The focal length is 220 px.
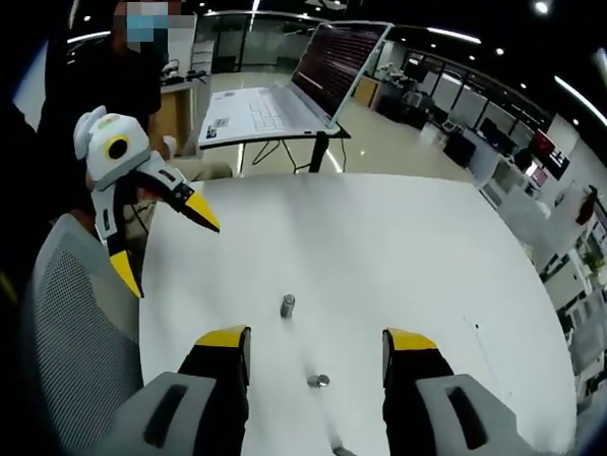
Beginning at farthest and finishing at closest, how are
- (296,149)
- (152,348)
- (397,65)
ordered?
(397,65)
(296,149)
(152,348)

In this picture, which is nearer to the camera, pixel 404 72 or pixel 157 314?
pixel 157 314

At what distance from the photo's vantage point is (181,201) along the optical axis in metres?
0.199

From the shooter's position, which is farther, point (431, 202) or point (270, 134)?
point (431, 202)

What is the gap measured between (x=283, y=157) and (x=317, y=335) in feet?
6.888

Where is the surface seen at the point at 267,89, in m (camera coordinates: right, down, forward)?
(-0.111, -0.417, 0.544)

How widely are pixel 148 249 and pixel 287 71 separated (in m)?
5.966

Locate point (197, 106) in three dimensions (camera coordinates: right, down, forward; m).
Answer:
(-0.970, -1.111, 1.562)

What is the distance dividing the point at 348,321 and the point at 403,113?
5.172 metres

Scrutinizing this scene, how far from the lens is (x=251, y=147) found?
2222 mm

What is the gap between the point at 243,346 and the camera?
0.084 meters

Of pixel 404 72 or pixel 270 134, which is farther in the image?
pixel 404 72

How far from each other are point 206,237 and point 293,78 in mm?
530

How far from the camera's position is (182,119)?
1625 mm

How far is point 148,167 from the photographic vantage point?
0.192 meters

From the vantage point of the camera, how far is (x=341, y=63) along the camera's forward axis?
0.338 meters

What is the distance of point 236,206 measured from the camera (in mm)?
419

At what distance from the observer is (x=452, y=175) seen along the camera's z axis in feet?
9.434

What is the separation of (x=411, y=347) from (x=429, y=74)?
6.466m

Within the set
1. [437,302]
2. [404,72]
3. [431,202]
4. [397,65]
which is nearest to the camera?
[437,302]

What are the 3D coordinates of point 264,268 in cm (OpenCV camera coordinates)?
(-6.2, 6.4, 33.6)

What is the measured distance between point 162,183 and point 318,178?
392 mm

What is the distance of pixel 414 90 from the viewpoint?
12.352 feet
